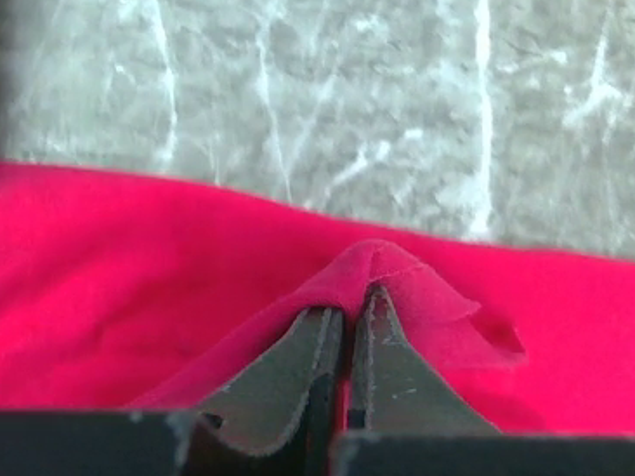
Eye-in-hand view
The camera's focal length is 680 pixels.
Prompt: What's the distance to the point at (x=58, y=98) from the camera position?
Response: approximately 21.8 centimeters

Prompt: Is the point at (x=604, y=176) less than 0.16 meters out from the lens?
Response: no

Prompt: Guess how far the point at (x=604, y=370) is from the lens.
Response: approximately 28.0 centimeters

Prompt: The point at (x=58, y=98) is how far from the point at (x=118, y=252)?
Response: approximately 5.3 centimeters

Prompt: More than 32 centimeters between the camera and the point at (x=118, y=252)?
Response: no

